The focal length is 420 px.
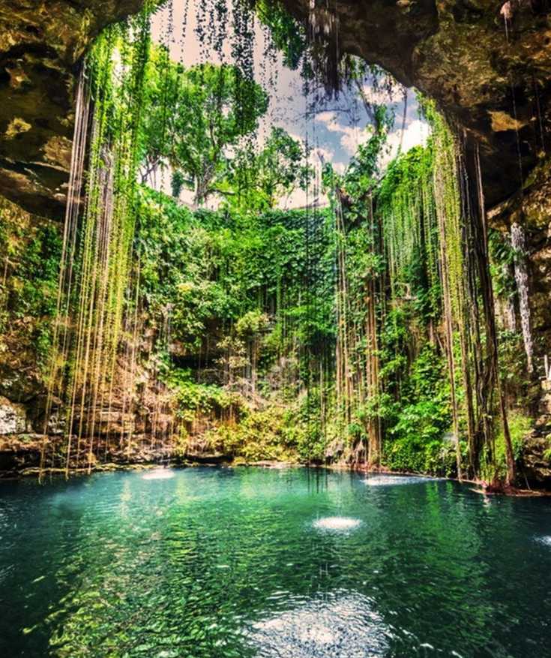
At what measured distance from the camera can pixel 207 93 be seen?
1352 centimetres

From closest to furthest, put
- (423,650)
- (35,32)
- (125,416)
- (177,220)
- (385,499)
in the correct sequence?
1. (423,650)
2. (35,32)
3. (385,499)
4. (125,416)
5. (177,220)

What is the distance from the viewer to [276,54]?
6.38m

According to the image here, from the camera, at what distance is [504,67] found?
5438 mm

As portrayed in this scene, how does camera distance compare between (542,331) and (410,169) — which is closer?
(542,331)

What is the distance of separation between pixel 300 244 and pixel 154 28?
320 inches

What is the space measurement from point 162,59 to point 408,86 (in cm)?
602

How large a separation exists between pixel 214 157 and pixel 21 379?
401 inches

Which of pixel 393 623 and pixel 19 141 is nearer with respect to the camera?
pixel 393 623

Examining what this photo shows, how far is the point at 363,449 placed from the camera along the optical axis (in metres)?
10.5

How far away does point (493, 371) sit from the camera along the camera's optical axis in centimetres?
618

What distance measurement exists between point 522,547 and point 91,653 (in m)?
3.89

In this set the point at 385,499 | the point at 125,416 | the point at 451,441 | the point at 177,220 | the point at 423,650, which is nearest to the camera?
the point at 423,650

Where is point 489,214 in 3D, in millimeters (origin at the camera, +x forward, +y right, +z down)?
(7738, 3981, -2123)

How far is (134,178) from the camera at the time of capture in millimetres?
9133

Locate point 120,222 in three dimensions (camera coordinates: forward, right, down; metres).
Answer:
(9.27, -3.47, -2.38)

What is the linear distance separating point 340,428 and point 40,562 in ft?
27.5

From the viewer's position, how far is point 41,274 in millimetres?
9539

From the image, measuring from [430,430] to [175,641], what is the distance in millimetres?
7546

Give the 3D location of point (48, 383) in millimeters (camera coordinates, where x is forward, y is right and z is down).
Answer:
(9094, -4974, 1198)

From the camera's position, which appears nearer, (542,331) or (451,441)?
(542,331)

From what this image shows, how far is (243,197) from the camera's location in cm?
1445

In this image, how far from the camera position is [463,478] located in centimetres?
788
